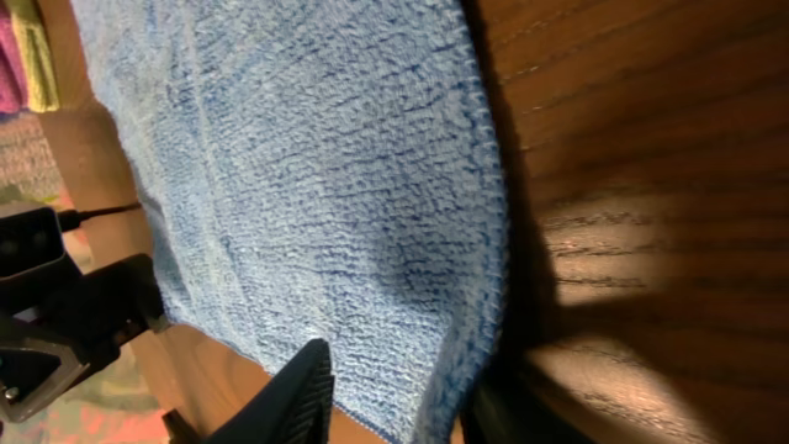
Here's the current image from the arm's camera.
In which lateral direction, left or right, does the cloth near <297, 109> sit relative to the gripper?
left
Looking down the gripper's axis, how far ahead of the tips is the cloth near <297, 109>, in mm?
39
